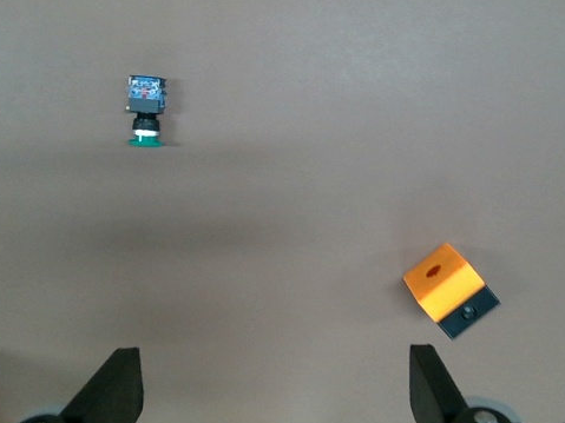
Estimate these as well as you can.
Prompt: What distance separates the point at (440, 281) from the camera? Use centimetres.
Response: 50.9 cm

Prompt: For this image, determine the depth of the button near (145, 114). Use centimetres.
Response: 51.4 cm

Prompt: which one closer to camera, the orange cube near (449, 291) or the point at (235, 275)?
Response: The orange cube near (449, 291)

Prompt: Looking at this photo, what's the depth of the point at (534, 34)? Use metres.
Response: 0.499 m

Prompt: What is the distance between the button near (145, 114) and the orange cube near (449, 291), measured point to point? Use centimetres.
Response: 39.3 cm

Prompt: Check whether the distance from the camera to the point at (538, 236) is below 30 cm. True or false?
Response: False

